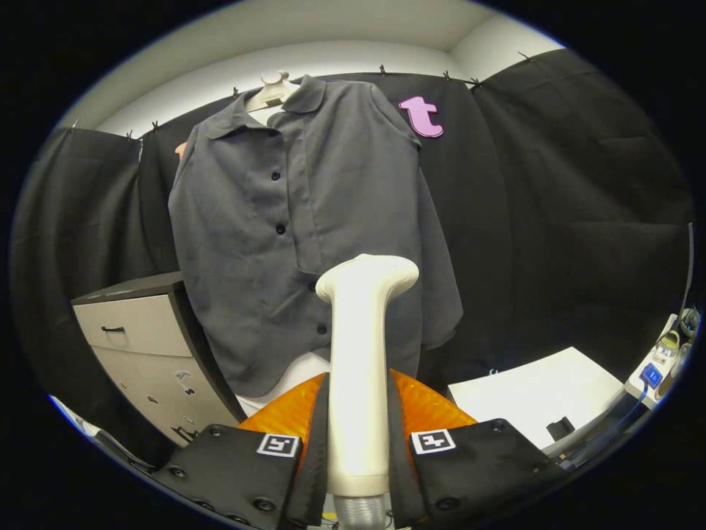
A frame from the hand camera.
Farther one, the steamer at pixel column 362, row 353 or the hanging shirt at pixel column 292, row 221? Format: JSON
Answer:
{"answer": "hanging shirt"}
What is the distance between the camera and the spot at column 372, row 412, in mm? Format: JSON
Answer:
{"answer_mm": 86}
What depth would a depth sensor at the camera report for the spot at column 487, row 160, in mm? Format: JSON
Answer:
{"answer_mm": 854}
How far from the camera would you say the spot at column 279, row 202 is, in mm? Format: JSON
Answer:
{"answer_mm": 324}
